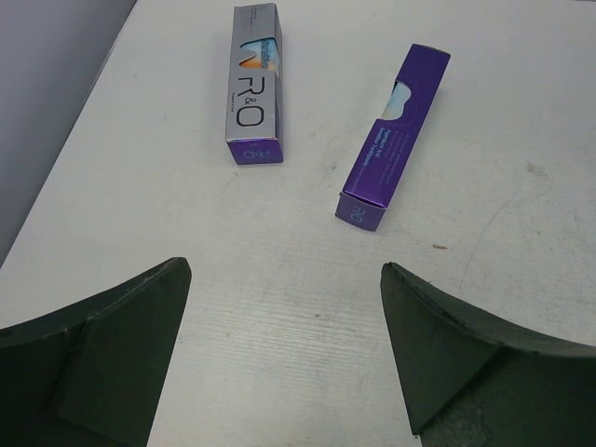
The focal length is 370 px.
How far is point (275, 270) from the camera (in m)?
0.319
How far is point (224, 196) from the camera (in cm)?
35.2
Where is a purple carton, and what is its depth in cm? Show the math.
Pixel: (373, 179)
Endpoints: (372, 125), (413, 145)
Apparent size = √((413 - 372)² + (145 - 125)²) = 46 px
Real size ≈ 3.8 cm
Depth = focal length · real size / apparent size = 370 · 3.8 / 46 = 30.6 cm
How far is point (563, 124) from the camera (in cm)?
36.9
